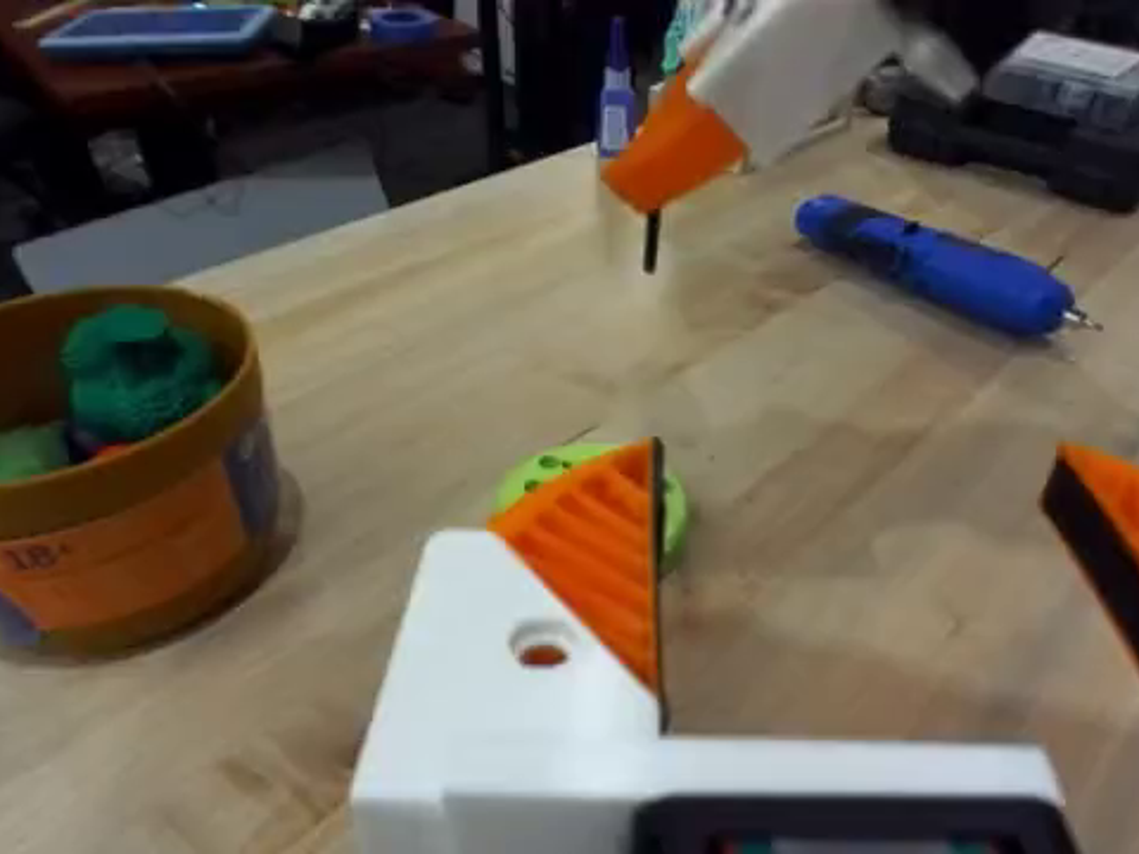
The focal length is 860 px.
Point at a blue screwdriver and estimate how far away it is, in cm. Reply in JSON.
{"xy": [997, 288], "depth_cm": 55.1}
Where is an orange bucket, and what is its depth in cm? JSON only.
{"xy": [96, 553], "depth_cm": 30.5}
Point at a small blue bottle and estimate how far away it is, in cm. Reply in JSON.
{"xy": [618, 96], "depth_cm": 76.7}
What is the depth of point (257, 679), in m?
0.339
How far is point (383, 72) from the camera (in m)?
1.452
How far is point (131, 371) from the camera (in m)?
0.346
